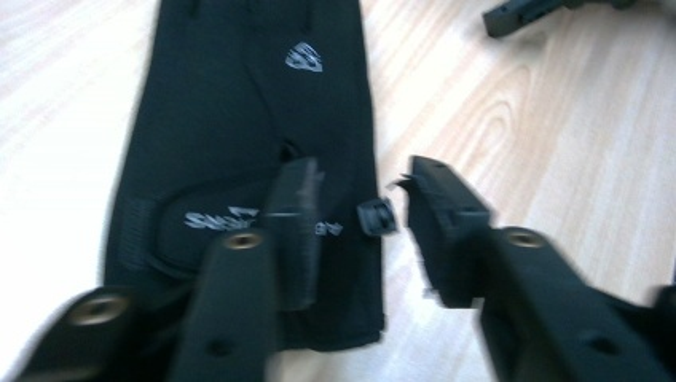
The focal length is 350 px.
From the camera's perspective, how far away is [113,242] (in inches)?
4.93

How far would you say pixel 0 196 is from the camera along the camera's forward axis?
0.134 m

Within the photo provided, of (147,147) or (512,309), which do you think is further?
(147,147)

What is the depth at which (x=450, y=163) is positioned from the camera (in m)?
0.180

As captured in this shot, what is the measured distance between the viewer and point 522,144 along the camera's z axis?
0.195 m

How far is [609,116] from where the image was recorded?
21.8 cm

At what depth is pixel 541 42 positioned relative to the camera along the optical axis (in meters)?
0.234

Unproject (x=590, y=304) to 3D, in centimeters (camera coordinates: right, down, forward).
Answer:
(4.0, 1.8, 5.5)

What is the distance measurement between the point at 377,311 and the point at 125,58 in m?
0.168

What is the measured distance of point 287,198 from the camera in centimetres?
8.4

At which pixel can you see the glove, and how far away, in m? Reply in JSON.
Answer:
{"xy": [241, 104], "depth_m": 0.160}

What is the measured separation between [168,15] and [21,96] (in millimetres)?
75

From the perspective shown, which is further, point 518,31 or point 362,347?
point 518,31

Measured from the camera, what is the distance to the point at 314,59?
17.5 cm

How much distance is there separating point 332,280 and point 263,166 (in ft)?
0.186

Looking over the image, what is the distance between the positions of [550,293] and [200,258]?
0.110 m

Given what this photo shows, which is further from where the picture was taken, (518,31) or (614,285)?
(518,31)

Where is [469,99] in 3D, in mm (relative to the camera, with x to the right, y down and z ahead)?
(76, -53, 201)
